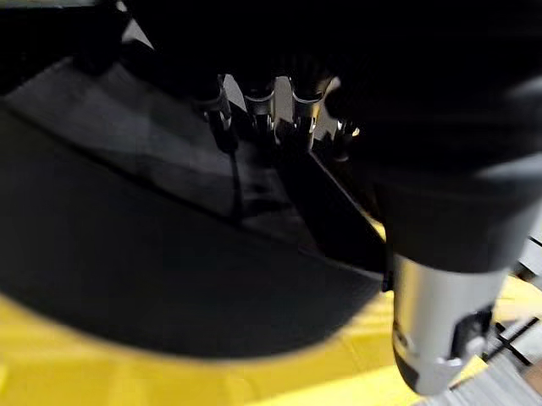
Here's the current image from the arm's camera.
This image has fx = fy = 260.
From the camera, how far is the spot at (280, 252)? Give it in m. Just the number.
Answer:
0.115
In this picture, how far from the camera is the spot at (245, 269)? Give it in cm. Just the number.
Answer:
12.9
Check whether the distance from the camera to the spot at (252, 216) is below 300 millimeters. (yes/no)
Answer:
yes
